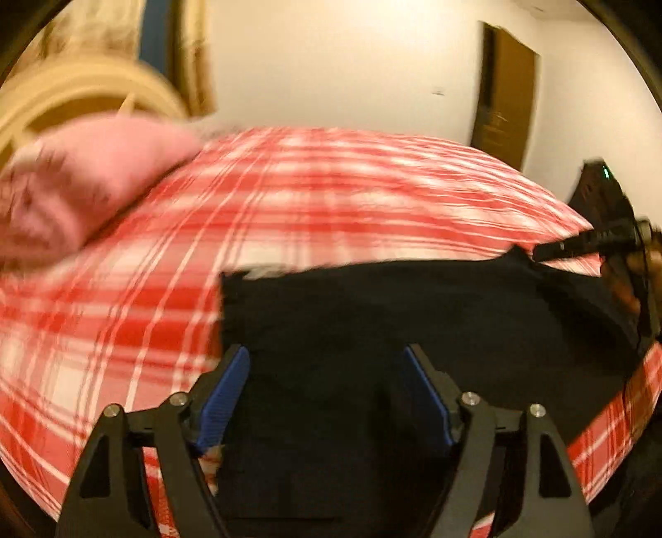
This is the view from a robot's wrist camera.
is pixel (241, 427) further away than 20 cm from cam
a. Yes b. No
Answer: b.
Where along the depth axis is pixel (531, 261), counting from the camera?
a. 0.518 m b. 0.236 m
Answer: b.
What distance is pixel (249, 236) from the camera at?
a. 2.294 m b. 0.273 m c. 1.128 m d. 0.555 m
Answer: b.
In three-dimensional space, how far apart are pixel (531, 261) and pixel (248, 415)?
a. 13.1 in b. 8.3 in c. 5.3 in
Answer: a.
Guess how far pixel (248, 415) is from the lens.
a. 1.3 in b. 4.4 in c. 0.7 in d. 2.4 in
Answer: b.
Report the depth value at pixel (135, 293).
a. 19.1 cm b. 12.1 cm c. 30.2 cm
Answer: a.
